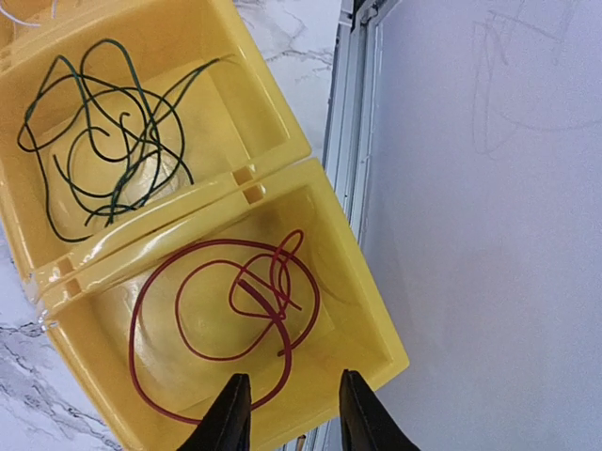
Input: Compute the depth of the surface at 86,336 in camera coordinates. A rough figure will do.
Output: It's roughly 0.16 m from the lens.
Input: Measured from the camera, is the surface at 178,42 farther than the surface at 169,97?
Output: no
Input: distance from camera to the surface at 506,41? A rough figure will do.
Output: That's 0.13 m.
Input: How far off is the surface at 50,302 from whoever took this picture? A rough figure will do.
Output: Around 0.11 m.
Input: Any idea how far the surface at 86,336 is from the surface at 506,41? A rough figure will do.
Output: Roughly 0.29 m.
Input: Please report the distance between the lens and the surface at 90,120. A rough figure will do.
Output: I'd say 0.18 m.
